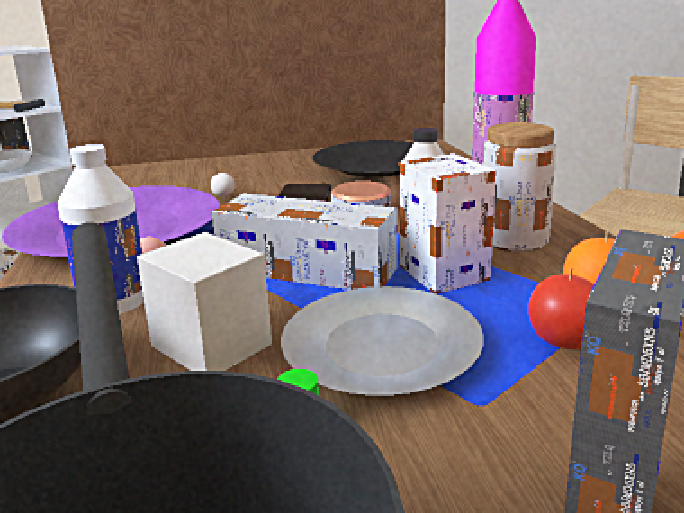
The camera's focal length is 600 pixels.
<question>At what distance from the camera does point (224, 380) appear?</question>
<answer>31.0 centimetres.</answer>
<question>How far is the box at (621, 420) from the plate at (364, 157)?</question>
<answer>91.3 centimetres.</answer>
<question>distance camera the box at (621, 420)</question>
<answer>26.0 centimetres.</answer>
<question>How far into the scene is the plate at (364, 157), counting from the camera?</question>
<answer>113.1 centimetres.</answer>
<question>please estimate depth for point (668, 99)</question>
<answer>182.3 centimetres.</answer>
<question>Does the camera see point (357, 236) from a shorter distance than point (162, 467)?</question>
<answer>No.</answer>
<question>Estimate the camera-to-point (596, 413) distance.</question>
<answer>26.5 centimetres.</answer>
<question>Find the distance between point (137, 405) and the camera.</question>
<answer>31.3 centimetres.</answer>
